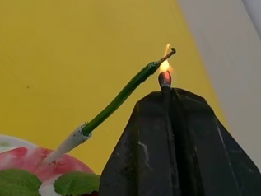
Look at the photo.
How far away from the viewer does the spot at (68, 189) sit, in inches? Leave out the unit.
4.7
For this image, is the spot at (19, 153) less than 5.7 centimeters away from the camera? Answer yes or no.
No.
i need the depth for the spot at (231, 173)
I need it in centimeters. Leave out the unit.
6.4
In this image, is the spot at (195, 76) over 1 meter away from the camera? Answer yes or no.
No.
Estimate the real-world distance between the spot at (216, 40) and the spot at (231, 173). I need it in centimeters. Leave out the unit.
43.7
